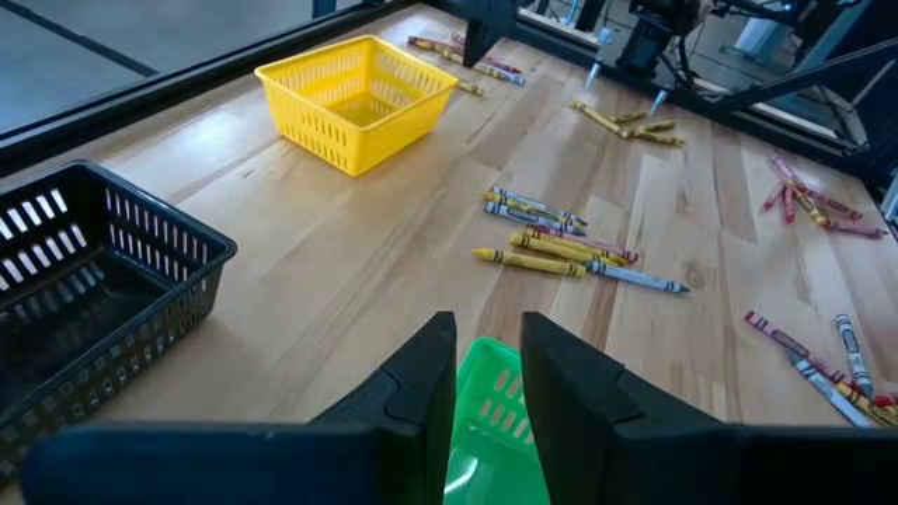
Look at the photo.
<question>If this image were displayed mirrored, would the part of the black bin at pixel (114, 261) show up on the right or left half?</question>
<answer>right</answer>
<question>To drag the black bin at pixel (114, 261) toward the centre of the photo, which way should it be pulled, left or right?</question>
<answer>right</answer>
